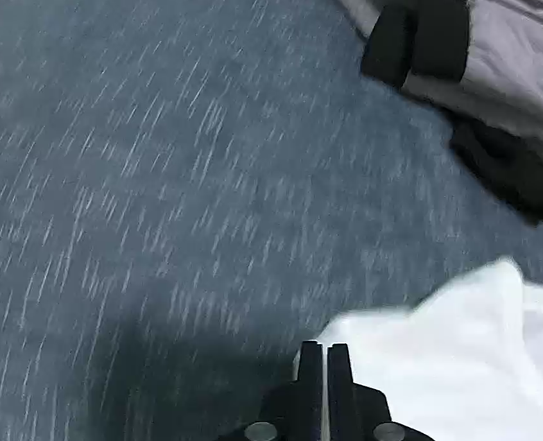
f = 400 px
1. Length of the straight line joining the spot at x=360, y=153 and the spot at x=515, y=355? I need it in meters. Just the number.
0.158
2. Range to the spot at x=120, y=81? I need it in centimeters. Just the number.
20.6
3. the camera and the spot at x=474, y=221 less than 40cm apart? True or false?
true
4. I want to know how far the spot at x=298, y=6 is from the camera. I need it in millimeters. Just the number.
308
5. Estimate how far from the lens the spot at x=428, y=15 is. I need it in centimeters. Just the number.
26.7
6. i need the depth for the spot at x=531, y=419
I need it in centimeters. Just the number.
17.6
